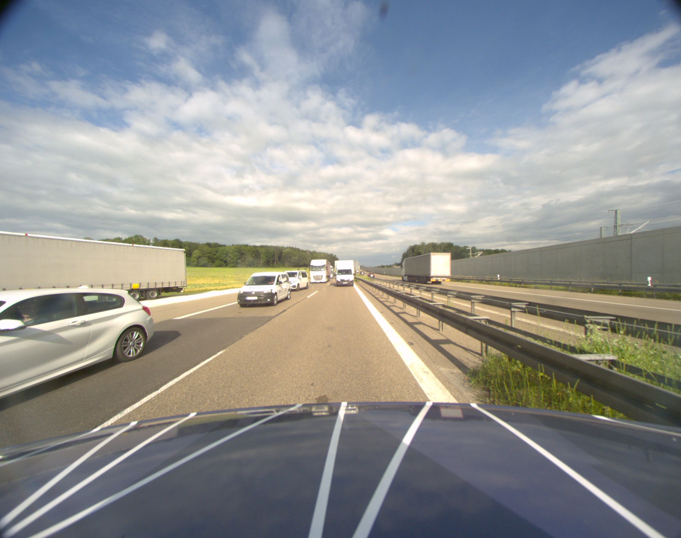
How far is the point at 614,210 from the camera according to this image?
4216cm

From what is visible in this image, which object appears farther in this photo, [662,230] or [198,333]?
[662,230]

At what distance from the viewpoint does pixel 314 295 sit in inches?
743

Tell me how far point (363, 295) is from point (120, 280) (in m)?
16.4

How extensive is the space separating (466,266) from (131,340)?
176 feet

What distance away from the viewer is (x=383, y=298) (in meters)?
15.5

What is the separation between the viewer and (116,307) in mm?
4749

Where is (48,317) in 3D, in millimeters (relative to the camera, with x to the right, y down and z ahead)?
(-4351, 723, 3804)

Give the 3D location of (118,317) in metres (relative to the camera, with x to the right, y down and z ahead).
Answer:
(-4.08, 0.91, 4.69)

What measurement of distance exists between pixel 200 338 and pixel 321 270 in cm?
3423

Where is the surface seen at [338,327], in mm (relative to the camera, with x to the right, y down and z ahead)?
(-58, 1796, 7586)

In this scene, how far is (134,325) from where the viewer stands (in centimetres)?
493

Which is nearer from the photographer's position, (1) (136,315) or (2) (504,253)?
(1) (136,315)

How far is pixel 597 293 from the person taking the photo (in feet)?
62.1

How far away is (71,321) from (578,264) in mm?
37429

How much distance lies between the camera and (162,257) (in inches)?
783

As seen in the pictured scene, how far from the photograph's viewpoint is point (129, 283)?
17.4 m

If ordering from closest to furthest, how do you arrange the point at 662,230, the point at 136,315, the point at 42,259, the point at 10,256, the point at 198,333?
the point at 136,315 < the point at 198,333 < the point at 10,256 < the point at 42,259 < the point at 662,230

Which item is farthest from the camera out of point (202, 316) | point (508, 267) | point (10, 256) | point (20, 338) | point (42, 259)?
point (508, 267)

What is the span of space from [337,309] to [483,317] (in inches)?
229

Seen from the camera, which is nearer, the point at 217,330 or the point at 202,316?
the point at 217,330

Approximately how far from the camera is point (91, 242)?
15.6 meters

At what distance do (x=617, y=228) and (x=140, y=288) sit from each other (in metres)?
66.1
